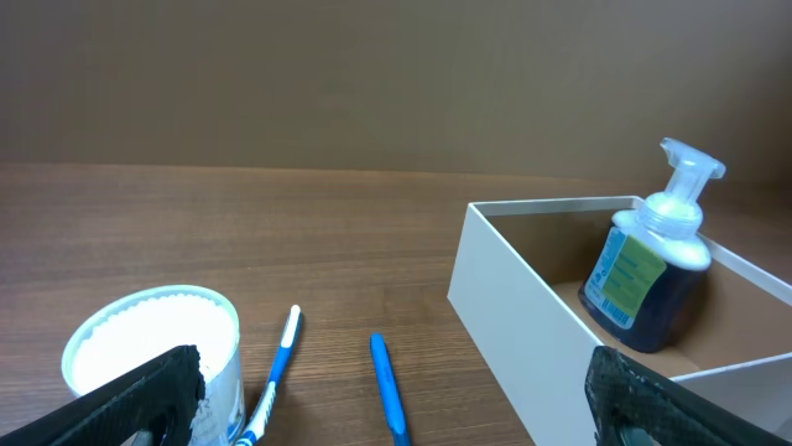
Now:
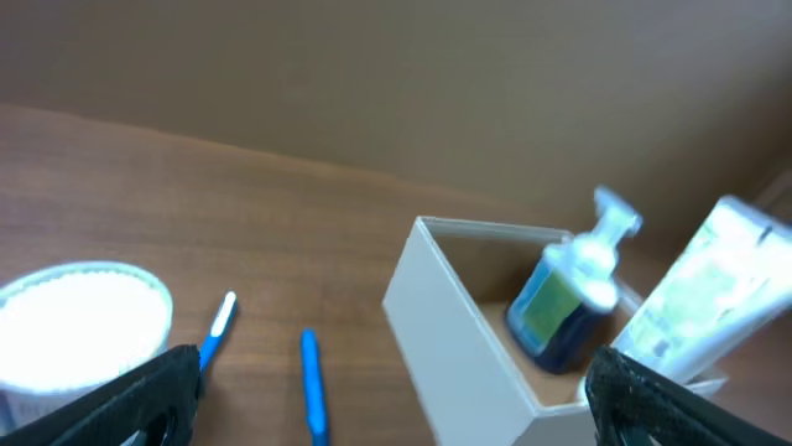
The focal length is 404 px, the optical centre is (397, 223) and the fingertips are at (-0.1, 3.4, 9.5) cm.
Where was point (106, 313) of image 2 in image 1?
[179, 332]
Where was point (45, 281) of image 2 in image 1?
[123, 310]
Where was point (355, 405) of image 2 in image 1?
[433, 403]
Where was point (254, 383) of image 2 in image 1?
[328, 389]
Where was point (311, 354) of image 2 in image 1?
[381, 357]
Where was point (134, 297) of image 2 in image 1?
[202, 315]
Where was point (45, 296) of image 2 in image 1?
[124, 323]
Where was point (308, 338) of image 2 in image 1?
[377, 341]
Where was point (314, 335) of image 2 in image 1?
[383, 337]
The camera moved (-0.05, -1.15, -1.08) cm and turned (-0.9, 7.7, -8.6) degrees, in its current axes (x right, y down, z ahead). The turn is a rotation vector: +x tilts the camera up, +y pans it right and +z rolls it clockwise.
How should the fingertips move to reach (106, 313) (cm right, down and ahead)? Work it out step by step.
In image 1: (179, 332)
Lens distortion: small
Corrected for the turn = (179, 332) rotated by (0.9, -7.7, 8.6) degrees = (89, 294)
Parallax in y = 294 - 313 = -19 px
Pixels from centre = 294 - 223 = 71 px
Depth = (focal length * move down - pixels from centre * move ahead) / parallax = (404 * (-1.15) - 71 * (-1.08)) / (-19) = (-464.6 - (-76.68)) / (-19) = -387.92 / (-19) = 20.4 cm
Right of the camera: about -14.9 cm
Down from the camera: about 4.6 cm
From the fingertips = (right, down, depth) - fingertips = (-14.9, 4.6, 20.4) - (-0.1, 3.4, 9.5) = (-14.8, 1.2, 10.9) cm
Would the fingertips close on that exact spot? no
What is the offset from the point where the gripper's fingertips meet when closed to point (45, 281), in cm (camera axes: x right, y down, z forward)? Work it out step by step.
In image 1: (123, 310)
Lens distortion: small
Corrected for the turn = (123, 310) rotated by (0.9, -7.7, 8.6) degrees = (25, 262)
Parallax in x = 25 - 45 = -20 px
Pixels from centre = 25 - 397 = -372 px
Depth = (focal length * move right - pixels from centre * move ahead) / parallax = (404 * (-0.05) - (-372) * (-1.08)) / (-20) = (-20.2 - 401.76) / (-20) = -421.96 / (-20) = 21.1 cm
Right of the camera: about -18.7 cm
Down from the camera: about 3.1 cm
From the fingertips = (right, down, depth) - fingertips = (-18.7, 3.1, 21.1) - (-0.1, 3.4, 9.5) = (-18.6, -0.3, 11.6) cm
Would the fingertips close on that exact spot? no
